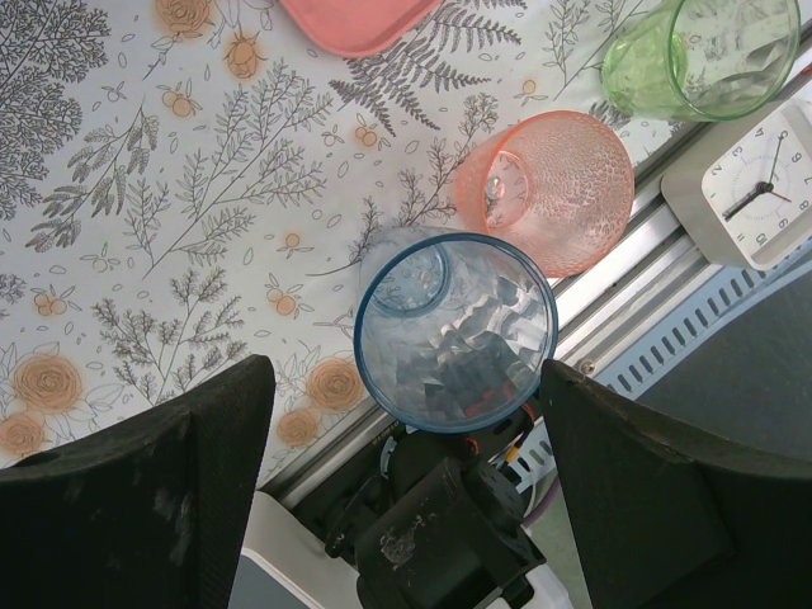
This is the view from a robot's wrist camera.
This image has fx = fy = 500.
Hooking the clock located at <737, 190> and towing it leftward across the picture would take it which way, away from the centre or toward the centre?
Toward the centre
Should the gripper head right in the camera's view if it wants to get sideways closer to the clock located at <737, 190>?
Yes
